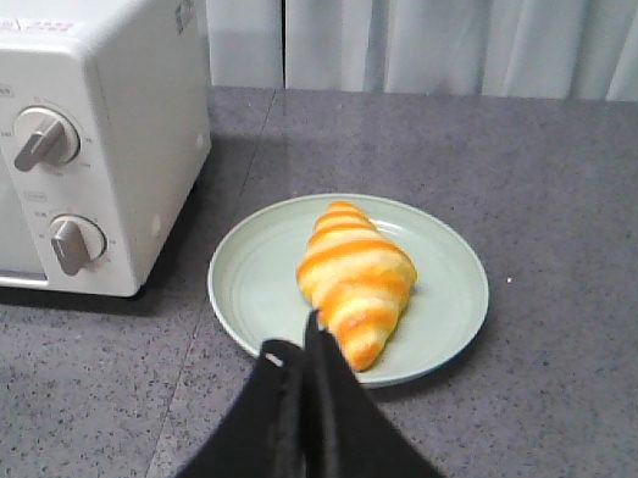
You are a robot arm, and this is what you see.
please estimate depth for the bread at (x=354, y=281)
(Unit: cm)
39.3
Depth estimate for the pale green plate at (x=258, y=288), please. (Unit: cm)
44.1
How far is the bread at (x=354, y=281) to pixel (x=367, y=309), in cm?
2.1
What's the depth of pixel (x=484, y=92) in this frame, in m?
0.707
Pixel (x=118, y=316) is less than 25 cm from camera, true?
no
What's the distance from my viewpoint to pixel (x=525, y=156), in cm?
60.3
